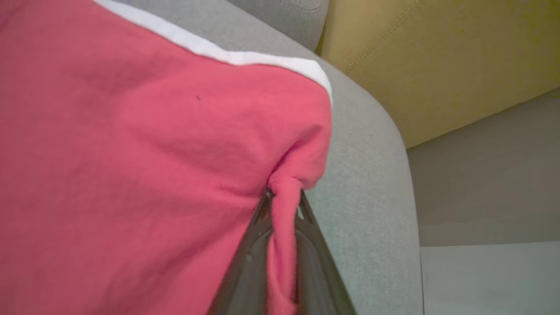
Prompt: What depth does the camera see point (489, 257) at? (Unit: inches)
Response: Approx. 21.1 inches.

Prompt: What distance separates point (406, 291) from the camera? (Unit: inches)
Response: Approx. 7.9 inches.

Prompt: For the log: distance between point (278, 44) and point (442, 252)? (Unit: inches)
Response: Approx. 29.0 inches.

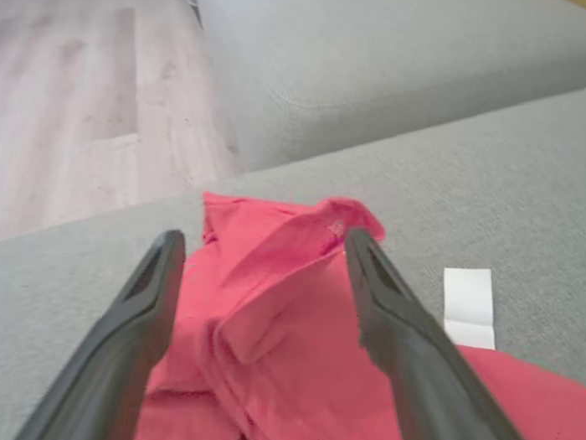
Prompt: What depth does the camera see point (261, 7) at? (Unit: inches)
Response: Approx. 28.4 inches.

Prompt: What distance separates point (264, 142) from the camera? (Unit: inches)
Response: Approx. 22.4 inches.

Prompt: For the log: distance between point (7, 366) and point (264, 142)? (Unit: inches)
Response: Approx. 16.0 inches.

